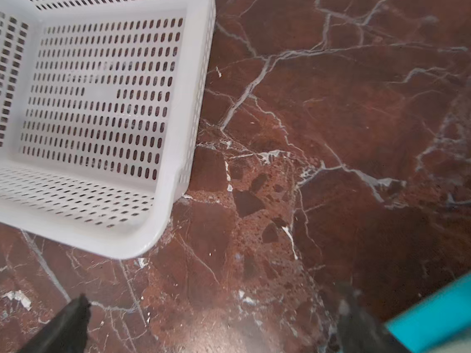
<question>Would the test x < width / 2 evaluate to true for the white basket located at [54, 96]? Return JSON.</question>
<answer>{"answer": "yes"}</answer>
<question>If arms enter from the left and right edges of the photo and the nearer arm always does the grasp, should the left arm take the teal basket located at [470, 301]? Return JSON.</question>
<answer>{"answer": "no"}</answer>
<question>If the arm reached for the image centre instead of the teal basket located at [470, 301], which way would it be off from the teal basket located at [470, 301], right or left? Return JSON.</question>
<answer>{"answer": "left"}</answer>
